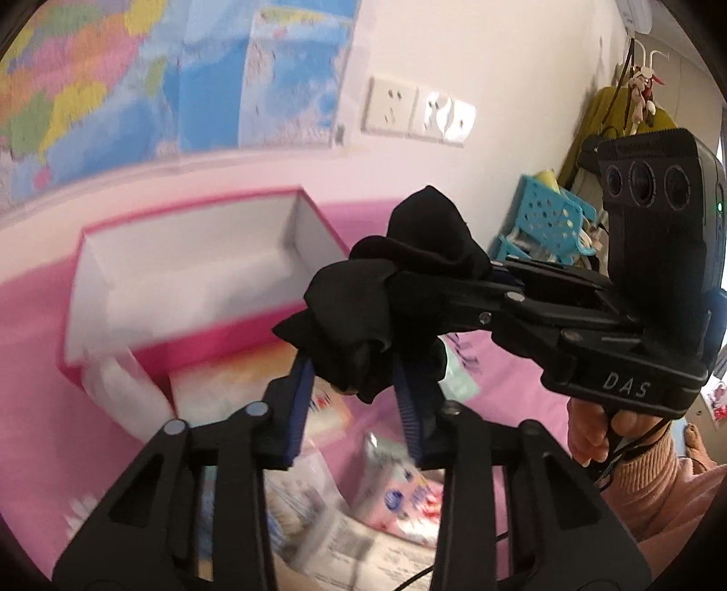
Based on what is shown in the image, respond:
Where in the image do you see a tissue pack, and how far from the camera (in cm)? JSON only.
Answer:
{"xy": [253, 386], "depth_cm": 19.0}

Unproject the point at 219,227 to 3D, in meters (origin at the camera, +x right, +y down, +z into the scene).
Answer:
(-0.162, -0.070, 0.309)

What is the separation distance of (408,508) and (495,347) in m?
0.258

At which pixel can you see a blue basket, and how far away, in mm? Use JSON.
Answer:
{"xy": [544, 223], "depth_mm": 658}

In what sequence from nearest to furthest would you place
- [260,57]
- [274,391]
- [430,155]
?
1. [274,391]
2. [260,57]
3. [430,155]

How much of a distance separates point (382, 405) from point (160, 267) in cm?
30.8

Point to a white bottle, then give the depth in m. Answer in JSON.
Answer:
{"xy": [123, 391], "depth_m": 0.117}

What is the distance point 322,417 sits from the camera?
0.186 m

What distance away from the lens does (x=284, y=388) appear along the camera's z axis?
86 mm

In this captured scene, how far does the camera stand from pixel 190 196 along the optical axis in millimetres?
303

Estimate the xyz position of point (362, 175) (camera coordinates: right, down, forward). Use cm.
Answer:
(1.7, -17.6, 42.4)

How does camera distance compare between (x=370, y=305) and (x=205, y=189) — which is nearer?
(x=370, y=305)

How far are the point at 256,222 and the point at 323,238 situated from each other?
0.098m

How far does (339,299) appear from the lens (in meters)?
0.113

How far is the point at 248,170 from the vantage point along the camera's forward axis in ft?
1.065

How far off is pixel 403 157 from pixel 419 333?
1.334 ft

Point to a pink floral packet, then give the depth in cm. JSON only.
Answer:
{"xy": [399, 495], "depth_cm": 15.5}

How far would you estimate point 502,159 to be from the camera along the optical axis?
57.0 centimetres

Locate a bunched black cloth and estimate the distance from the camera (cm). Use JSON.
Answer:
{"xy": [348, 307], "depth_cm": 11.1}

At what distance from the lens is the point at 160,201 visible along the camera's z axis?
0.919ft

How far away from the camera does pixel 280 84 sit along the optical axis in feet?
0.869

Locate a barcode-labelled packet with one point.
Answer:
(359, 546)
